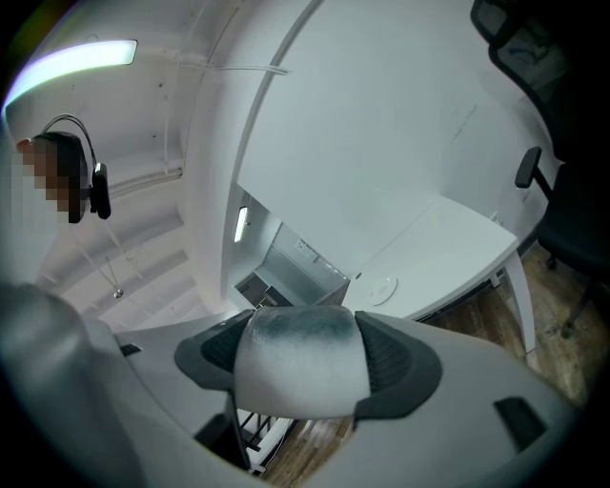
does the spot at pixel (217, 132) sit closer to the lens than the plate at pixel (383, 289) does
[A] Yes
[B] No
[B] No
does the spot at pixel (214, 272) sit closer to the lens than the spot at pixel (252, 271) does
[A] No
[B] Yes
[B] Yes
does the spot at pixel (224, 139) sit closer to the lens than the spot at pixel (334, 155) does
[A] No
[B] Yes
[A] No
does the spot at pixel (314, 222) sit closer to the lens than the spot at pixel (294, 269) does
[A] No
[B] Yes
[B] Yes
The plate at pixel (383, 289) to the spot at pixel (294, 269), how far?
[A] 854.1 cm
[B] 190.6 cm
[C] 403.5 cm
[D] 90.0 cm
[C] 403.5 cm
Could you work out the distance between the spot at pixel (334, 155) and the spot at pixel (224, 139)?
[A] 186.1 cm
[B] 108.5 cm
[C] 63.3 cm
[B] 108.5 cm
